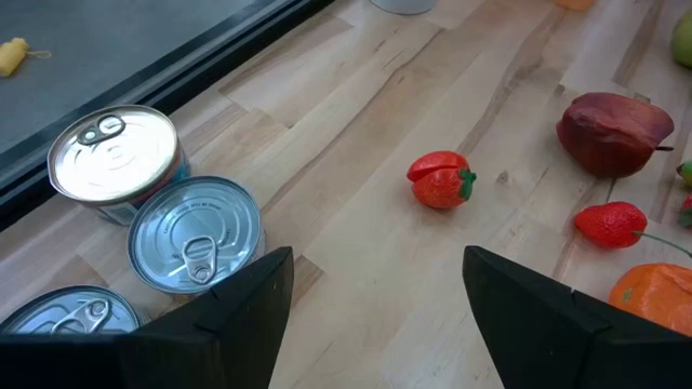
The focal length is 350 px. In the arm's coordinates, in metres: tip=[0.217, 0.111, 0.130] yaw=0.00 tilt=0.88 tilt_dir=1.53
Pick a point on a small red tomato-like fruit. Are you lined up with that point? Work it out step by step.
Small red tomato-like fruit: pixel (440, 179)
Where the gripper would land if lowered vertically: (355, 336)
Offset right in the picture ≈ 0.062 m
Offset up in the picture ≈ 0.104 m
Picture right, in the arm's axes = (cos(yaw), sin(yaw)) = (cos(0.00), sin(0.00)) = (1.000, 0.000)
Picture up, in the arm's axes = (-sin(yaw), cos(yaw)) = (0.000, 1.000)
Move = offset right · picture right + offset up · picture up = 0.062 · (1.000, 0.000) + 0.104 · (0.000, 1.000) = (0.062, 0.104) m
Goal = tip + move = (0.217, 0.111) + (0.062, 0.104) = (0.279, 0.215) m
Length of the move = √(0.062² + 0.104²) = 0.121 m
Lined up (within 0.02 m)? 0.121 ≥ 0.02, so no
